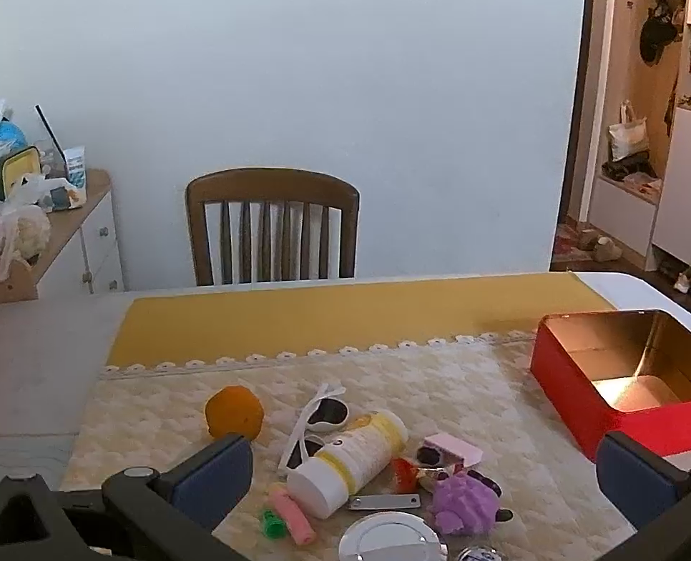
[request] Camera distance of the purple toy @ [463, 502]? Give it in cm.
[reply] 34.9
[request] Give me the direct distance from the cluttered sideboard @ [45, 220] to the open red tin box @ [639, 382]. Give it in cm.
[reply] 99.8
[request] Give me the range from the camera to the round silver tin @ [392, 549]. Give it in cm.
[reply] 33.5
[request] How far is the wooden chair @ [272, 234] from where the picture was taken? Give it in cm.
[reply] 141.2
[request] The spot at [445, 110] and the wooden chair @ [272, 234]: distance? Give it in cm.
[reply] 56.8
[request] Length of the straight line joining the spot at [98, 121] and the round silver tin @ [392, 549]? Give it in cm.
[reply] 125.7
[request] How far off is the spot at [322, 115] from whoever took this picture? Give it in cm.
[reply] 133.5
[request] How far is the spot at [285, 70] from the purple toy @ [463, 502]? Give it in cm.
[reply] 117.0
